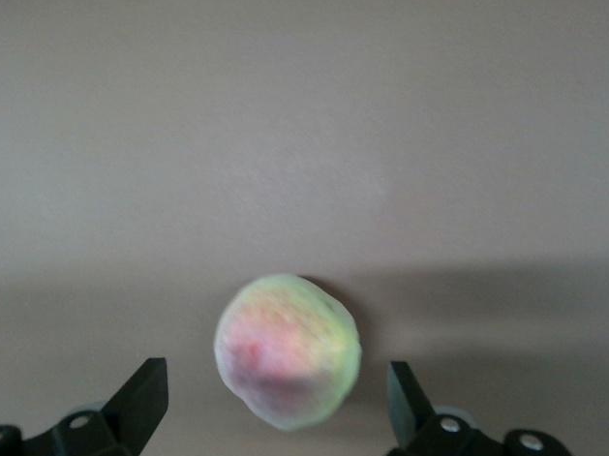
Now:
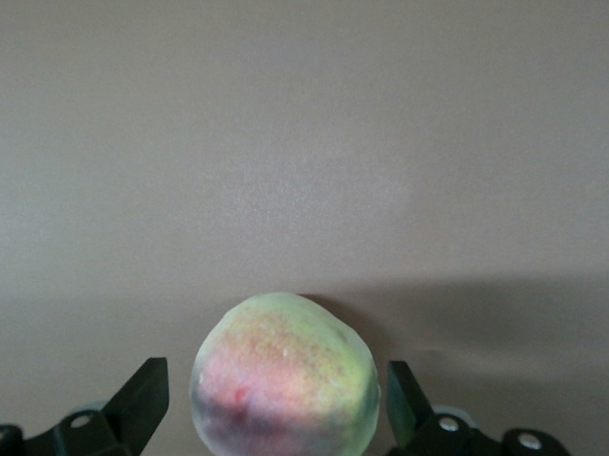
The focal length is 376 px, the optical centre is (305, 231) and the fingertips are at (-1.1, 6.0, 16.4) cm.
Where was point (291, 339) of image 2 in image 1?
[291, 309]
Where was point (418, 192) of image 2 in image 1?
[395, 192]
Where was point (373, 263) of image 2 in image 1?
[358, 251]
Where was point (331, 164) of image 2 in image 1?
[323, 169]
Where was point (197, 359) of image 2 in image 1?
[221, 324]
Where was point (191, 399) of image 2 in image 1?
[217, 354]
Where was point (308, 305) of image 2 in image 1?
[304, 284]
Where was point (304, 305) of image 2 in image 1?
[301, 283]
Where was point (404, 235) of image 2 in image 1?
[383, 228]
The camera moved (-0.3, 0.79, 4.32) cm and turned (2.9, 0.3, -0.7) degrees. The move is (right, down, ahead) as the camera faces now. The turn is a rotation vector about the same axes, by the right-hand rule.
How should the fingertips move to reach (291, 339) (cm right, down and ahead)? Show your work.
Same point in image 1: (291, 309)
Lens distortion: small
Corrected for the turn = (291, 309) rotated by (-2.9, -0.3, 0.7) degrees = (288, 329)
Disparity in y = 329 − 339 = -10 px
Pixels from centre = 329 − 231 = 98 px
Depth = (focal length × move down − pixels from centre × move ahead) / disparity = (376 × 0.79 − 98 × 4.32) / (-10) = (297.04 − 423.36) / (-10) = -126.32 / (-10) = 12.6 cm
Right of the camera = (x − centre x) × depth / focal length = (291 − 305) × 12.6 / 376 = -0.5 cm
Down from the camera = (y − centre y) × depth / focal length = (339 − 231) × 12.6 / 376 = 3.6 cm
Offset = (right, down, depth) − fingertips = (-0.5, 3.6, 12.6) − (-1.1, 6.0, 16.4) = (0.6, -2.4, -3.8) cm
Between the fingers? no
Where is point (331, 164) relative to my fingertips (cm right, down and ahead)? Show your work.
Same point in image 1: (323, 169)
Lens distortion: small
Corrected for the turn = (323, 169) rotated by (-2.9, -0.3, 0.7) degrees = (322, 189)
Disparity in y = 189 − 164 = 25 px
Pixels from centre = 189 − 231 = -42 px
Depth = (focal length × move down − pixels from centre × move ahead) / disparity = (376 × 0.79 − (-42) × 4.32) / 25 = (297.04 − (-181.44)) / 25 = 478.48 / 25 = 19.1 cm
Right of the camera = (x − centre x) × depth / focal length = (331 − 305) × 19.1 / 376 = 1.3 cm
Down from the camera = (y − centre y) × depth / focal length = (164 − 231) × 19.1 / 376 = -3.4 cm
Offset = (right, down, depth) − fingertips = (1.3, -3.4, 19.1) − (-1.1, 6.0, 16.4) = (2.4, -9.4, 2.7) cm
Between the fingers? no
